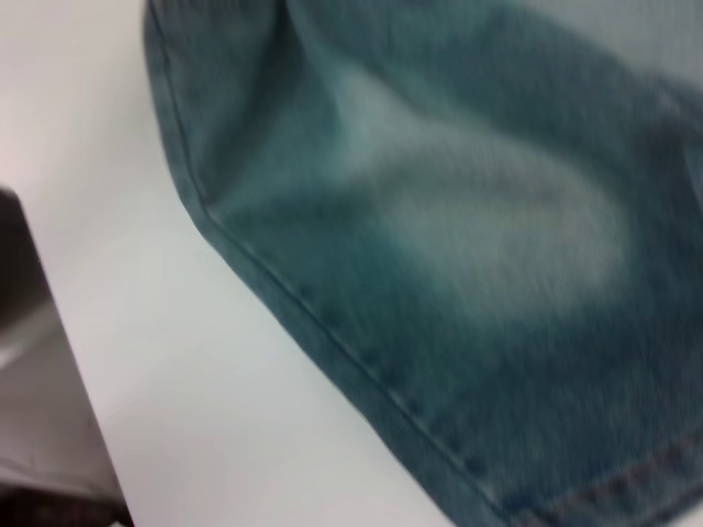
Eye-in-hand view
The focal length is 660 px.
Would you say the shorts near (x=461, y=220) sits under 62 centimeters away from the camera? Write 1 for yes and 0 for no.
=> 1
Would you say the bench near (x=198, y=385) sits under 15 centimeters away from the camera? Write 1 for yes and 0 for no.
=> 0
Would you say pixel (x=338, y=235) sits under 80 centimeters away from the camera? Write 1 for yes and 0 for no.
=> 1
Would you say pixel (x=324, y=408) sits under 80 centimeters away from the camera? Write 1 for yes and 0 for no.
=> 1
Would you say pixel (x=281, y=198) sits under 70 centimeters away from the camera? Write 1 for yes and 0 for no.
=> 1
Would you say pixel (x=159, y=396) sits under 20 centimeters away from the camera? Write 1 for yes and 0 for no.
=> 0
